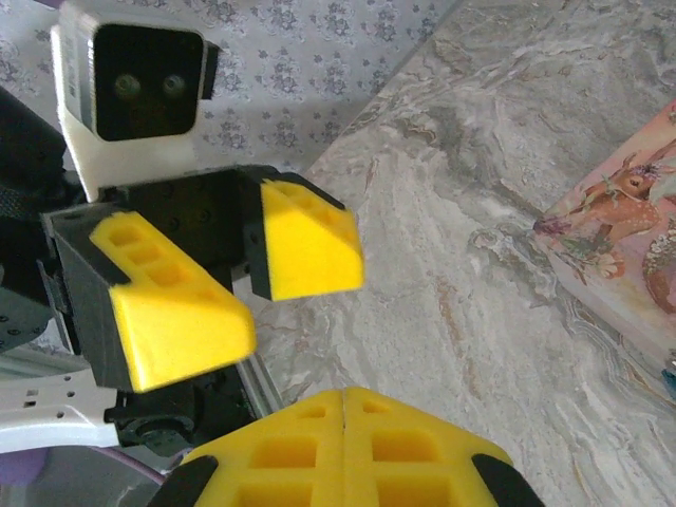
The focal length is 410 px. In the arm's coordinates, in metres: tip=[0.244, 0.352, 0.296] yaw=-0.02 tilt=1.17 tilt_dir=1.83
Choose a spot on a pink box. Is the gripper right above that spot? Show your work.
Pink box: pixel (606, 237)
Spot straight below the gripper: (567, 505)
Offset right in the picture: about 0.083 m
Offset up in the picture: about 0.135 m
Picture right, in the arm's axes = (cos(yaw), sin(yaw)) = (cos(-0.02), sin(-0.02)) = (1.000, -0.020)
Picture up, in the arm's axes = (-sin(yaw), cos(yaw)) = (0.020, 1.000)
Move = offset right * picture right + offset up * picture up = 0.083 * (1.000, -0.020) + 0.135 * (0.020, 1.000) = (0.086, 0.133) m
Goal = tip + move = (0.244, 0.352) + (0.086, 0.133) = (0.330, 0.485) m
Length of the move = sqrt(0.086^2 + 0.133^2) = 0.158 m
Lined up (within 0.02 m)? 0.158 >= 0.02, so no
